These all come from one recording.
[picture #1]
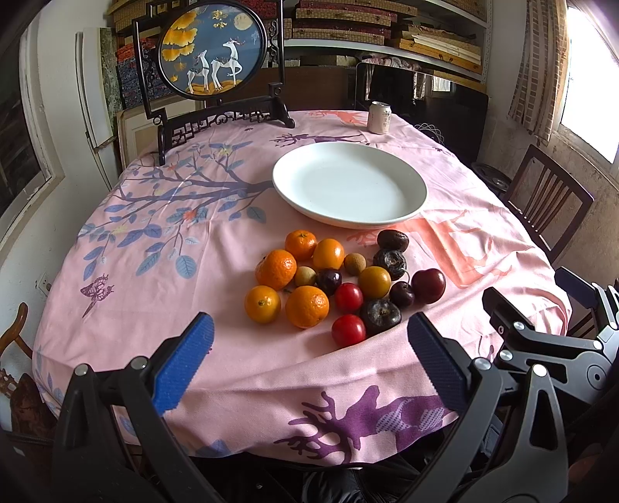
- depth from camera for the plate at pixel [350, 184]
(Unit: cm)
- 39.3cm
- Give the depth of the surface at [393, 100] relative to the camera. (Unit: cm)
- 111.6cm
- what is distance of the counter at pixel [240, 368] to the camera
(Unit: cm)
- 18.6cm
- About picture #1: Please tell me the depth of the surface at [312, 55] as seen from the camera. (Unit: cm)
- 111.5cm
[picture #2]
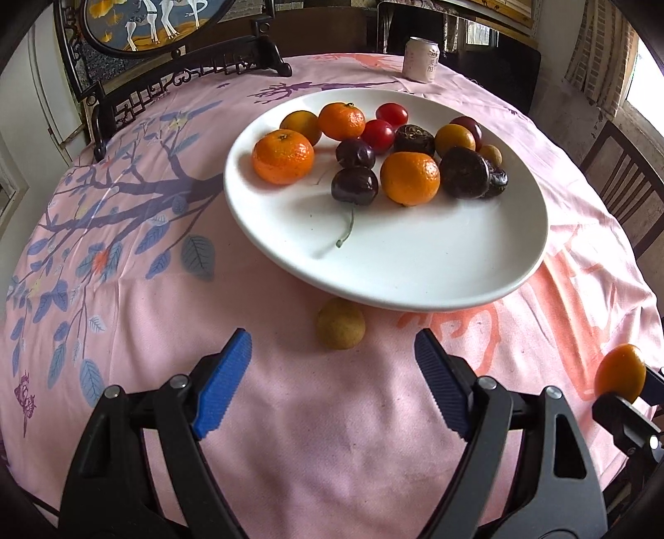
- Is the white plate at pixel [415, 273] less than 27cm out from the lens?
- yes
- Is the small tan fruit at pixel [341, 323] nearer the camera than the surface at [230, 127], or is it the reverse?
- the small tan fruit at pixel [341, 323]
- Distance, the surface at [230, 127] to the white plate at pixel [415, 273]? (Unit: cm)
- 24.9cm
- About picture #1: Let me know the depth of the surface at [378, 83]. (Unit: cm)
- 105.3cm
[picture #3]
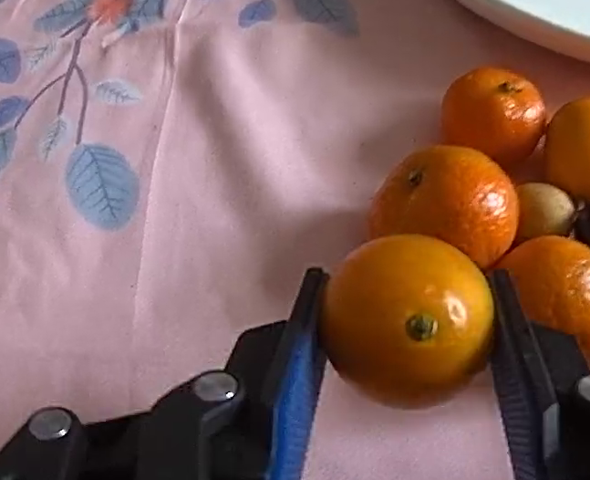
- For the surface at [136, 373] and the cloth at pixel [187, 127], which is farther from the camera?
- the cloth at pixel [187, 127]
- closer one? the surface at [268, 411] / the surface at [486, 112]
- the surface at [268, 411]
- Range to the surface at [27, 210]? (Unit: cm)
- 19.9cm
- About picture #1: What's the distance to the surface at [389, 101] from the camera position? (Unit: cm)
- 111.7cm
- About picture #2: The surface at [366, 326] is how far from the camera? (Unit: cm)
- 13.4cm
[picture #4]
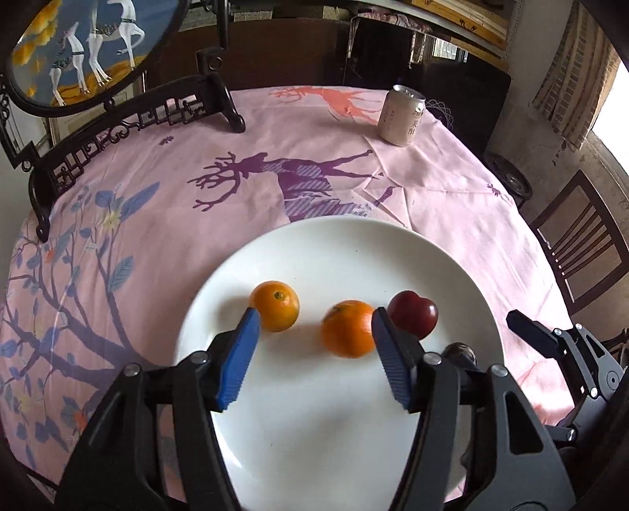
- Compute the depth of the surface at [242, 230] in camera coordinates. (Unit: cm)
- 21.9cm
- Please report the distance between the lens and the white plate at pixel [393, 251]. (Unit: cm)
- 20.4cm
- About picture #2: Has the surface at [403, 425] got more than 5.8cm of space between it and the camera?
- yes
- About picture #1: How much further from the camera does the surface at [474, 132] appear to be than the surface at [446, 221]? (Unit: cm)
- 85.5cm
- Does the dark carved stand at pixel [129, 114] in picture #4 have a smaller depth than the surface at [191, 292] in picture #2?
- no
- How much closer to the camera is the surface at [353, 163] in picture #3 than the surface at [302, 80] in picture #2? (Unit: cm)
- 14.7cm
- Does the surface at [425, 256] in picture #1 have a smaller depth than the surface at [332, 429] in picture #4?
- no
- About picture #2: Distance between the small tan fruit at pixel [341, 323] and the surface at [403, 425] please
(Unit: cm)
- 6.2cm
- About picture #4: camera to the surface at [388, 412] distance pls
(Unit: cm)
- 14.5cm
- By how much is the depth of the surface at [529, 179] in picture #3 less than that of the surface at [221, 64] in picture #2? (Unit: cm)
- 16.5cm
